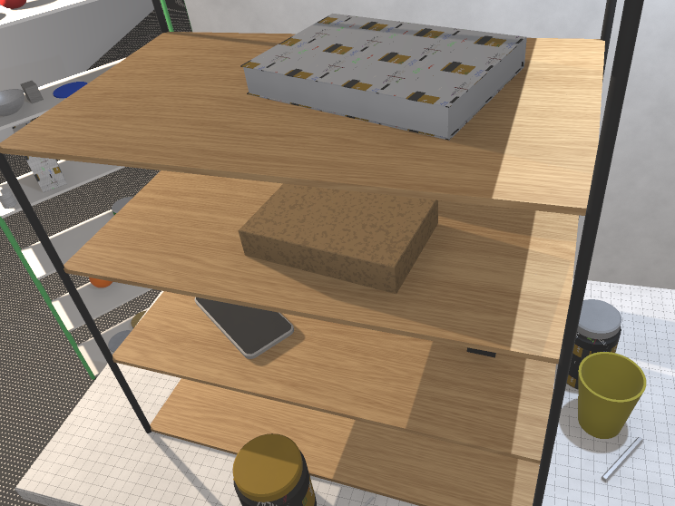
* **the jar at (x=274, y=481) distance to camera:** 64.2 cm.
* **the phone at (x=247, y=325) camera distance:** 74.7 cm.
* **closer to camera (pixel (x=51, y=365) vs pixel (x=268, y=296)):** Pixel (x=268, y=296).
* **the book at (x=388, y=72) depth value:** 51.3 cm.
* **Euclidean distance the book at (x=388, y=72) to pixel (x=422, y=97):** 6.0 cm.
